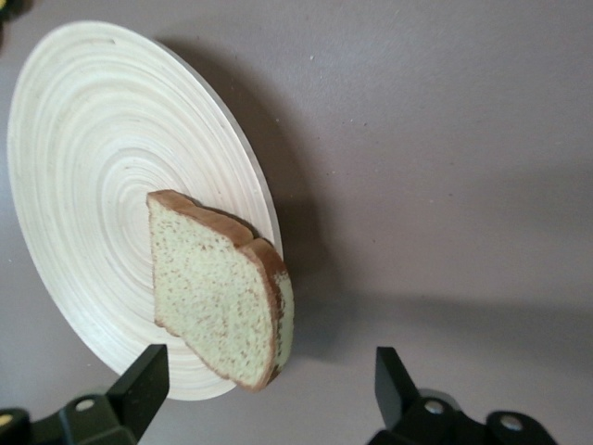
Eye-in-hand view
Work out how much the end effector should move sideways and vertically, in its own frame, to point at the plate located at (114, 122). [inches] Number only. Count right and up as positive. (-5.4, 5.0)
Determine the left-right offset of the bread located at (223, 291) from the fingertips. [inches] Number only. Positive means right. -1.5
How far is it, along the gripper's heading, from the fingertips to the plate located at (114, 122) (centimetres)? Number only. 14.3
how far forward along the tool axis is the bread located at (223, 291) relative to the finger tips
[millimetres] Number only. 69
